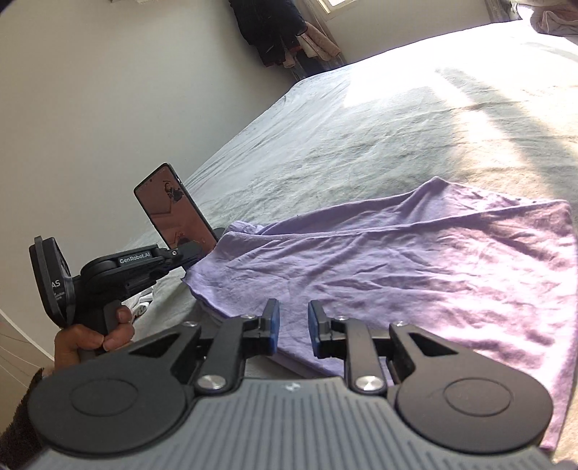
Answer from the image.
Find the distance between pixel [491, 321] and the camera. Answer in cm.
approximately 11.8 centimeters
Check: pixel [306, 216] nearer than 20 centimeters to camera? (Y/N)
N
Between pixel [196, 28] and pixel [316, 265], which is nearer the lens?
pixel [316, 265]
Which one is farther, camera-wise: pixel [165, 24] or pixel [514, 272]?
pixel [165, 24]
What's the depth of pixel [108, 149] in this frame (cm)?
approximately 128.9 centimeters
How far are pixel [165, 24] and pixel [196, 28] from each other (cm)?
approximately 29.0 centimeters
